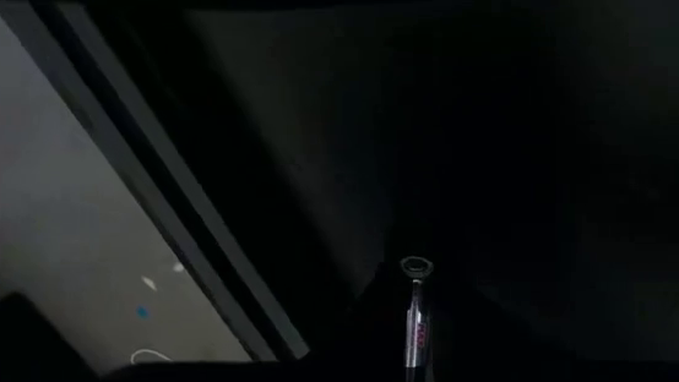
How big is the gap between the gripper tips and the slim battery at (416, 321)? 14 millimetres.
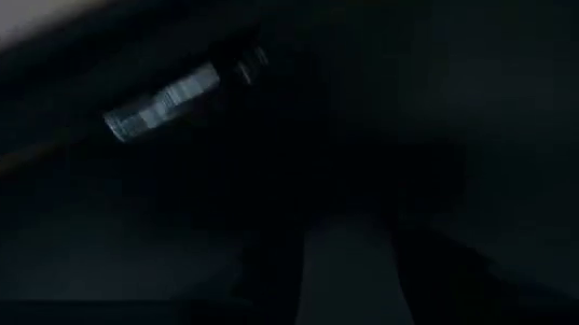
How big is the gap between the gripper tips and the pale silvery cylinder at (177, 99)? 62 millimetres.
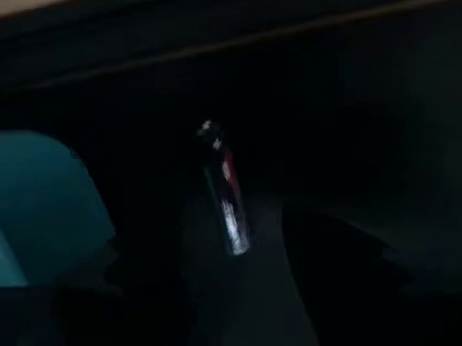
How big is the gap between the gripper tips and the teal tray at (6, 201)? 63 millimetres.
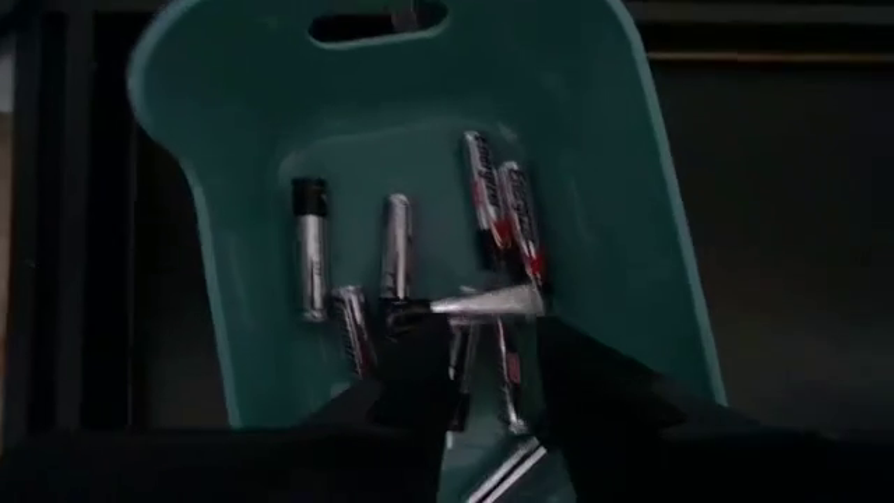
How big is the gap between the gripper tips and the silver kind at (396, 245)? 46 millimetres.
